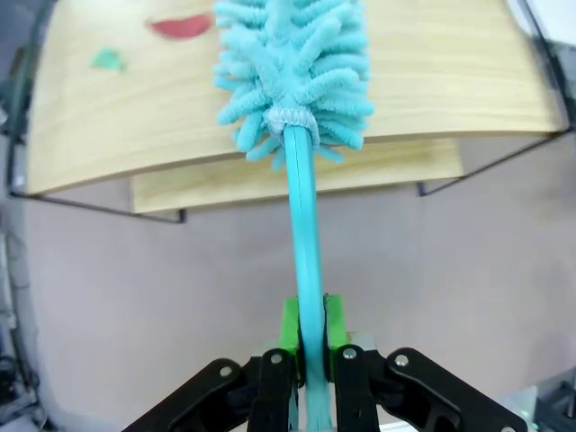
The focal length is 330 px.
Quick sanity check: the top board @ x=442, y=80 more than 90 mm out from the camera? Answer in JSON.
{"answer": true}
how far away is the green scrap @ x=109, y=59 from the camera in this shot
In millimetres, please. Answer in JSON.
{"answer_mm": 191}
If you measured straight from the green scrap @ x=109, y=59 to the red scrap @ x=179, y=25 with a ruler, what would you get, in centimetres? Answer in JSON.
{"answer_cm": 6}
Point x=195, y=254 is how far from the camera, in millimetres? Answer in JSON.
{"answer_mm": 523}
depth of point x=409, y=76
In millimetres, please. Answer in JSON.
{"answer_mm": 173}
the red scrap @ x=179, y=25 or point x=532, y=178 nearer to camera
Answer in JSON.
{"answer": "red scrap @ x=179, y=25"}
